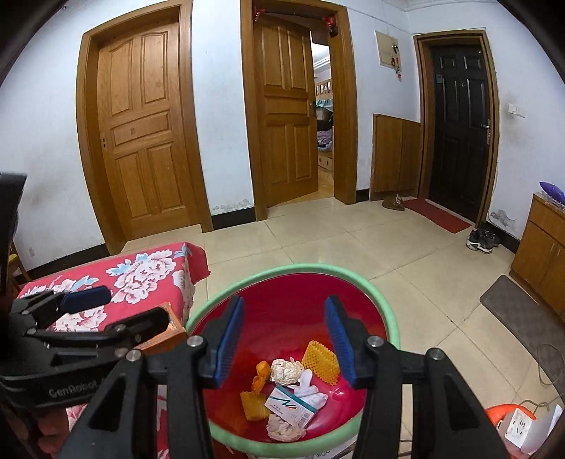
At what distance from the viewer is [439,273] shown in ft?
3.338

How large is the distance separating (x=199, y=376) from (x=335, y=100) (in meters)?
2.136

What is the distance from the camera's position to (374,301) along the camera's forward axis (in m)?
0.217

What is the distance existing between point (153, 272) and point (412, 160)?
2.480m

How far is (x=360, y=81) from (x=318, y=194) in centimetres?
127.3

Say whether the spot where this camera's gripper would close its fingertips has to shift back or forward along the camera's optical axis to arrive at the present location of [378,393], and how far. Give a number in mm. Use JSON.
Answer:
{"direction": "back", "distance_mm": 76}

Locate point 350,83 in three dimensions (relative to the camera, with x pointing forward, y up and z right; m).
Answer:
(1.397, 1.382, 0.566)

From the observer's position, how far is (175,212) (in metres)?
1.663

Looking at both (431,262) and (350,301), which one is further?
(431,262)

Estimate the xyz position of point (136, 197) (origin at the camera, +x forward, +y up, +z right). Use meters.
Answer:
(1.486, 0.411, -1.242)

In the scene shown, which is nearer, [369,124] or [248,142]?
[248,142]

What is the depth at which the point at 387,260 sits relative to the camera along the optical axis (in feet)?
3.864

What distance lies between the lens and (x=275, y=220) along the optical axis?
175.4 centimetres

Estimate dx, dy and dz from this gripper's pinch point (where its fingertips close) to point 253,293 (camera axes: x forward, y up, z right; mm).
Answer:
(178, -32, -44)

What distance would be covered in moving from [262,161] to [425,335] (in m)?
1.574

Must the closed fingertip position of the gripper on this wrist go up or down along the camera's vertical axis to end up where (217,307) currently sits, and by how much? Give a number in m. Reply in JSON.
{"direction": "down", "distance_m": 0.048}

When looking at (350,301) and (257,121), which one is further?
(257,121)

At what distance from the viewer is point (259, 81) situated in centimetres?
132.0

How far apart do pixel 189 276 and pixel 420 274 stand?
3.843 feet

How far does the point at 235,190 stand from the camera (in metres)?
1.578

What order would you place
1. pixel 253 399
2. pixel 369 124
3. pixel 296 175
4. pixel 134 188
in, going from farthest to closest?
pixel 296 175 > pixel 369 124 > pixel 134 188 > pixel 253 399

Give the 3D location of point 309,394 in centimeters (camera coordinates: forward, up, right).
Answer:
(31.3, -25.9, 4.6)

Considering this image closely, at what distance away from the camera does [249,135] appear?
1408 mm

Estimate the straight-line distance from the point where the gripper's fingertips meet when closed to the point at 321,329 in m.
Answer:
0.242

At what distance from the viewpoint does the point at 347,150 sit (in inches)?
69.55

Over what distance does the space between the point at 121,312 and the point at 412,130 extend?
99.45 inches

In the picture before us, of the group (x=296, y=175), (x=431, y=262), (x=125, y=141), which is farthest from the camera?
(x=296, y=175)
